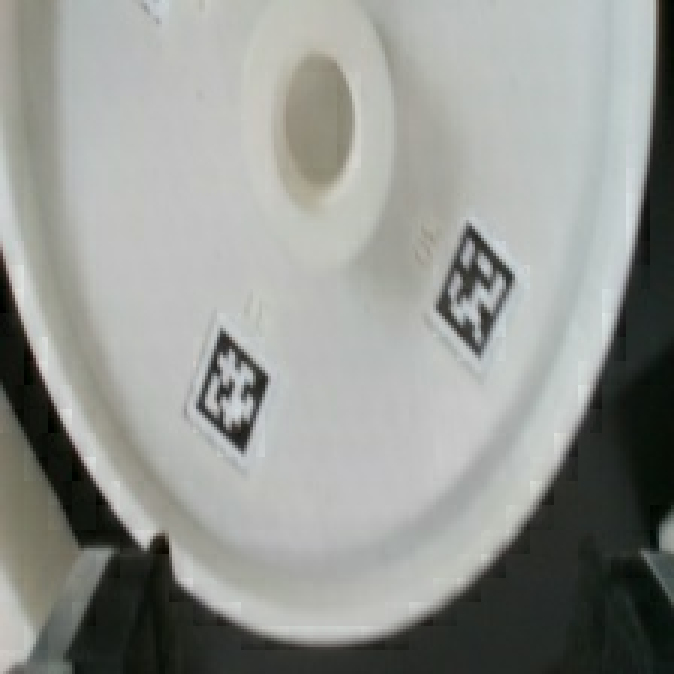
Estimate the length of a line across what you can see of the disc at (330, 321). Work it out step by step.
Real size ≈ 19.5 cm
Opposite edges: (25, 321), (612, 321)
Size in the image = 612 - 25 = 587 px
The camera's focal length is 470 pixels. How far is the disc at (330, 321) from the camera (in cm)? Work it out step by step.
Depth = focal length * real size / size in the image = 470 * 19.5 / 587 = 15.6 cm
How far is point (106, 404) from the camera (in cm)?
15.9
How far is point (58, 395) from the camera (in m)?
0.154
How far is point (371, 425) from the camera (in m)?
0.172
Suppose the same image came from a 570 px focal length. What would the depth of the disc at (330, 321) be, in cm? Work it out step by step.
Depth = focal length * real size / size in the image = 570 * 19.5 / 587 = 18.9 cm
